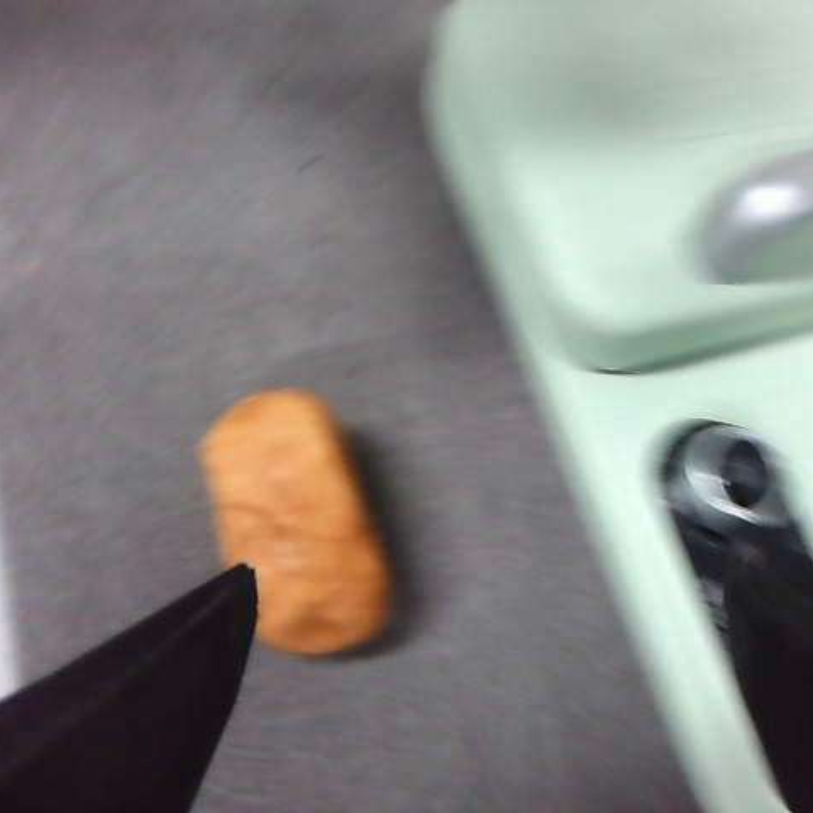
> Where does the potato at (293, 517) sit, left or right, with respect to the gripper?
Left
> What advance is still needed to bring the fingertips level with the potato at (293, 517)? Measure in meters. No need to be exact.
0.13 m
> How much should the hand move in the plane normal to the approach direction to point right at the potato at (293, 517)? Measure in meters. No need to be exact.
Left by 0.07 m, down by 0.06 m
